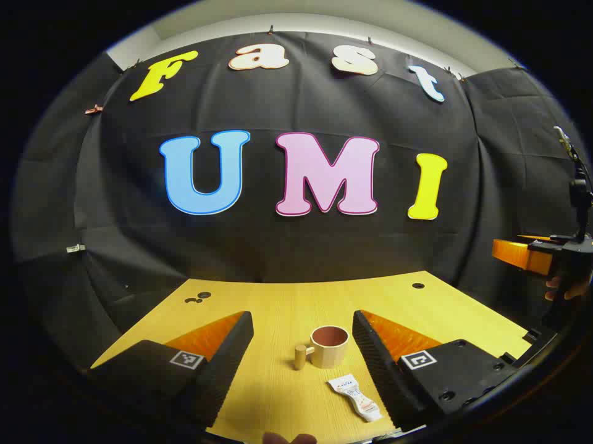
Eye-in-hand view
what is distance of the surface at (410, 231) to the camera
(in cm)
About 68.6 cm
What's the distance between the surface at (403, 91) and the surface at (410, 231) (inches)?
About 25.6 in
